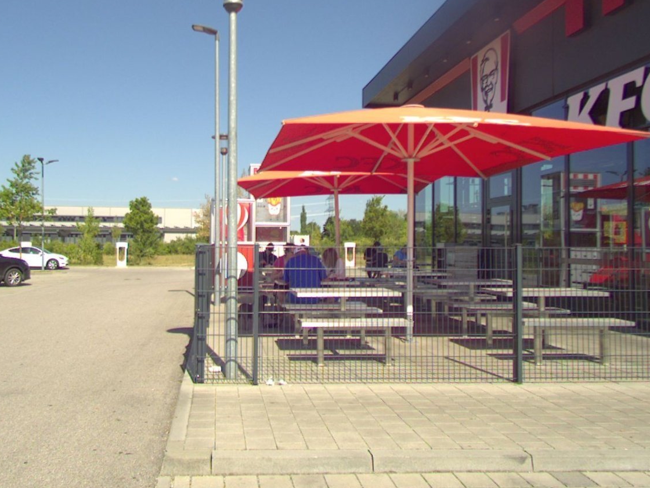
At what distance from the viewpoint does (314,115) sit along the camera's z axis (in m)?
6.21

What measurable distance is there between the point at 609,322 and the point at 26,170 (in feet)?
89.9

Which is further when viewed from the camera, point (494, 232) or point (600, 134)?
point (494, 232)

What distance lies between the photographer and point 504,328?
380 inches

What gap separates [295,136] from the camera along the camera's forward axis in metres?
7.31

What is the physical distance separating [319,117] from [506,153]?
3.94 meters

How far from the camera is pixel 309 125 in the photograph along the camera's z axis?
22.3ft

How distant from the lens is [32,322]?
10.5 m

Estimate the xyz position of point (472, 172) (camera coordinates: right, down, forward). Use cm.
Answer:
(242, -117, 1022)

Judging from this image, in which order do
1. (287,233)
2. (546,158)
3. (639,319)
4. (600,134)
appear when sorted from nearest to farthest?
(600,134), (546,158), (639,319), (287,233)

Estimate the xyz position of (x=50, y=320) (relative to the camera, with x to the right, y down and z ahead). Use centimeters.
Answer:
(-537, 147, 1071)

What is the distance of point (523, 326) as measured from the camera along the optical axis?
9.93 m

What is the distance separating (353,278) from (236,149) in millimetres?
3962

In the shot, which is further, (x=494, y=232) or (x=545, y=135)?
(x=494, y=232)

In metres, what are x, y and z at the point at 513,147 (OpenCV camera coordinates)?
(2.61, -1.33, 8.73)

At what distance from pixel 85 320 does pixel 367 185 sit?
699cm

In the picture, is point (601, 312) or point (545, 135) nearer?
point (545, 135)

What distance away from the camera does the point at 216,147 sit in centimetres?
1205

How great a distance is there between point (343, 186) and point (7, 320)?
24.2 ft

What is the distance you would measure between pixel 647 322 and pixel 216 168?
7.94 metres

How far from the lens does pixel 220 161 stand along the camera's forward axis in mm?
12130

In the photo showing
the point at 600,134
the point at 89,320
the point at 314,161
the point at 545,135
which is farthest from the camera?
the point at 89,320

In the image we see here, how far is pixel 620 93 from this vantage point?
10068mm
